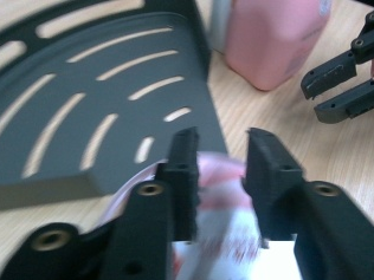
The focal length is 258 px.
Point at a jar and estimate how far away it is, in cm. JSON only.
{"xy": [220, 236], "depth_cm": 11.0}
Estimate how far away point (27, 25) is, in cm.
23.1
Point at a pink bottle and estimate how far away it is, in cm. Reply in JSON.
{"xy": [272, 40], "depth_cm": 20.4}
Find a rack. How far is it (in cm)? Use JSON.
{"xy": [68, 118], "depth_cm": 22.0}
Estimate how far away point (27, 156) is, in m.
0.198
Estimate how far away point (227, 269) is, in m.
0.103
